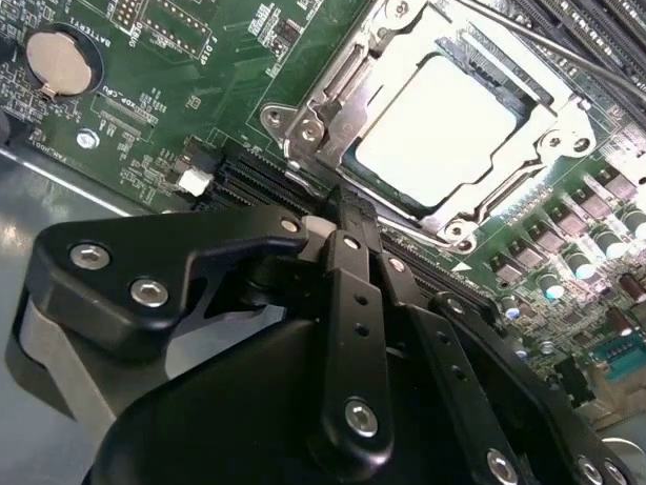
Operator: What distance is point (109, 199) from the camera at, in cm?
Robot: About 16.4 cm from the camera.
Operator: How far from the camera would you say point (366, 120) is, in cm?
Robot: It's roughly 13.9 cm from the lens.
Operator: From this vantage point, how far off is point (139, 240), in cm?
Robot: 8.3 cm from the camera.
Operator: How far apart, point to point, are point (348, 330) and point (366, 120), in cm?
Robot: Around 8.1 cm, point to point.
